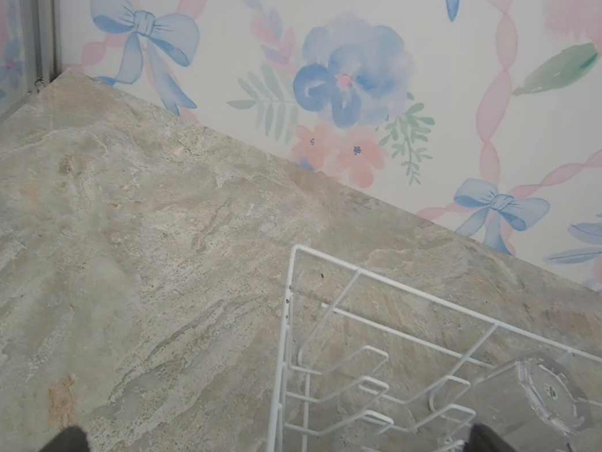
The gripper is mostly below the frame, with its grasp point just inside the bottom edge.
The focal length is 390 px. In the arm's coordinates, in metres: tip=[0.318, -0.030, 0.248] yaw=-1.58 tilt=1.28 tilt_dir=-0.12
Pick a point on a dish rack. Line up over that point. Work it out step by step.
Dish rack: at (379, 346)
Spot straight below the gripper: below the picture
Error right in the picture ≈ 0.214 m
Error up in the picture ≈ 0.187 m
Picture right, in the arm's axes = (cos(yaw), sin(yaw)) = (cos(-1.58), sin(-1.58)) = (-0.009, -1.000)
Picture up, in the arm's axes = (-sin(yaw), cos(yaw)) = (1.000, -0.009)
Move = error right × picture right + error up × picture up = 0.214 × (-0.009, -1.000) + 0.187 × (1.000, -0.009) = (0.185, -0.216) m
Goal = tip + move = (0.318, -0.030) + (0.185, -0.216) = (0.503, -0.246) m
Length of the move = √(0.185² + (-0.216)²) = 0.284 m
Lined up to begin with (within 0.02 m)? 0.284 ≥ 0.02, so no
